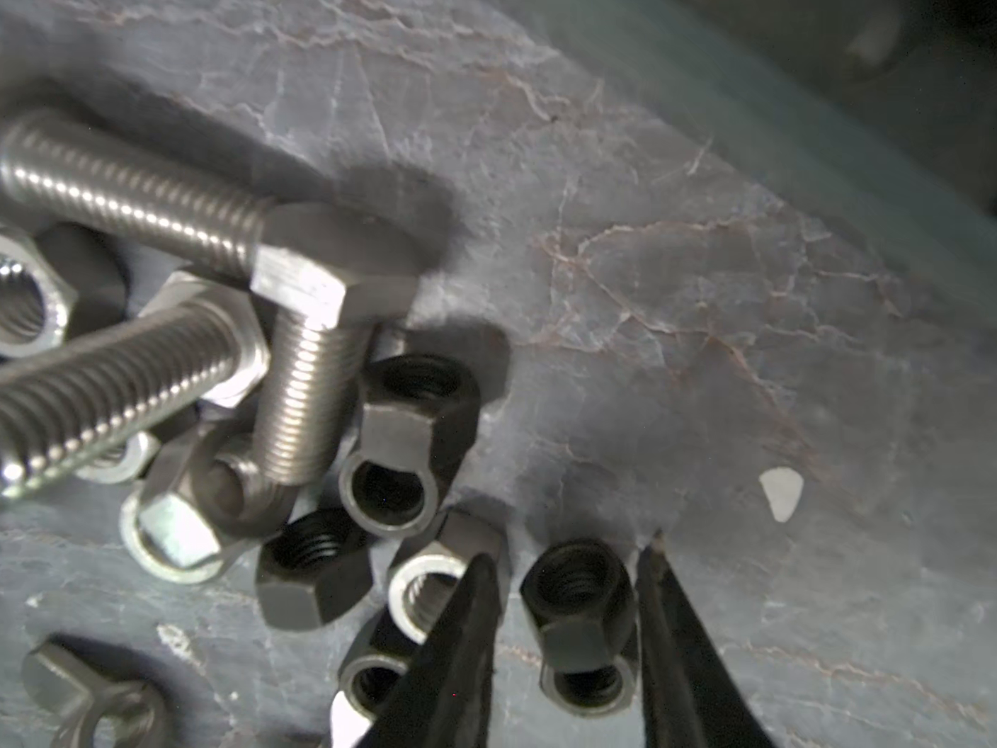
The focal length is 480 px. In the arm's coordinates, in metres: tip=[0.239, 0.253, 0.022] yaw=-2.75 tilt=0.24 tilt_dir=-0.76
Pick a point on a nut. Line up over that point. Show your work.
Nut: pixel (578, 605)
Spot straight below the gripper: (564, 539)
Gap right in the image ≈ 0.003 m
Gap up in the image ≈ -0.005 m
Image right, in the arm's axes = (cos(yaw), sin(yaw)) = (cos(-2.75), sin(-2.75)) = (-0.924, -0.382)
Image up, in the arm's axes = (-sin(yaw), cos(yaw)) = (0.382, -0.924)
Move = gap right × image right + gap up × image up = 0.003 × (-0.924, -0.382) + (-0.005) × (0.382, -0.924) = (-0.005, 0.003) m
Goal = tip + move = (0.239, 0.253) + (-0.005, 0.003) = (0.234, 0.256) m
Length of the move = √((-0.005)² + 0.003²) = 0.006 m
Lined up before the move (within 0.02 m)? 0.006 < 0.02, so yes
